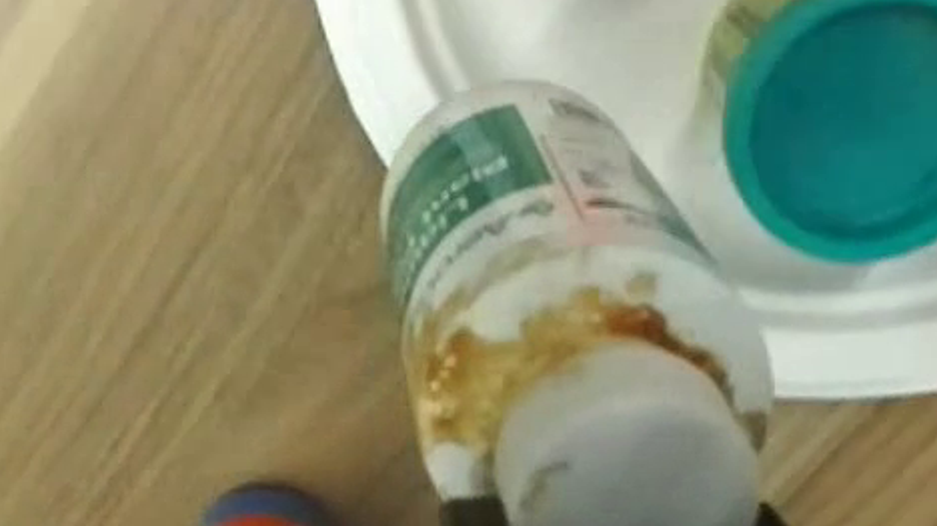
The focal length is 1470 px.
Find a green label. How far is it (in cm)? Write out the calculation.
Position in the image: (479, 163)
Opposite edges: (389, 247), (529, 128)
Size in the image = √((529 - 389)² + (247 - 128)²) = 184 px
True size ≈ 2.6 cm
Depth = focal length × true size / size in the image = 1470 × 2.6 / 184 = 20.8 cm
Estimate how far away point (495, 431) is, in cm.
16.9
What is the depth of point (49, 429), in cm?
34.8
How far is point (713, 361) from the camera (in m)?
0.17
